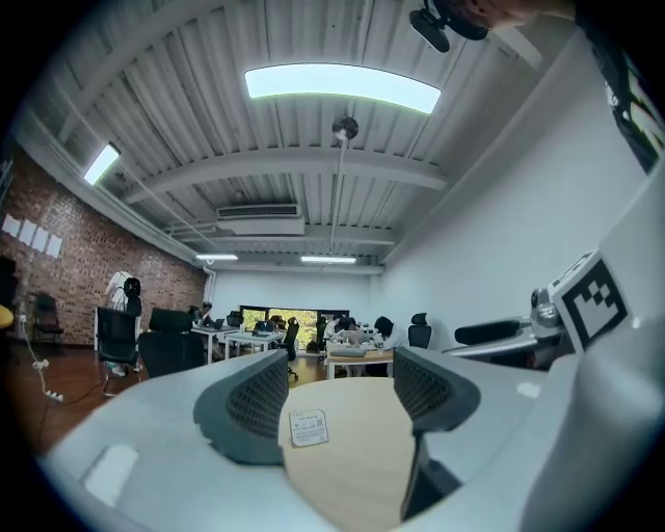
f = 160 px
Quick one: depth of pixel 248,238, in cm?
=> 293.8 cm, roughly.
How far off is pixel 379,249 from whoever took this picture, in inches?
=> That's 163.5 in.
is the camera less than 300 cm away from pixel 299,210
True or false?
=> True
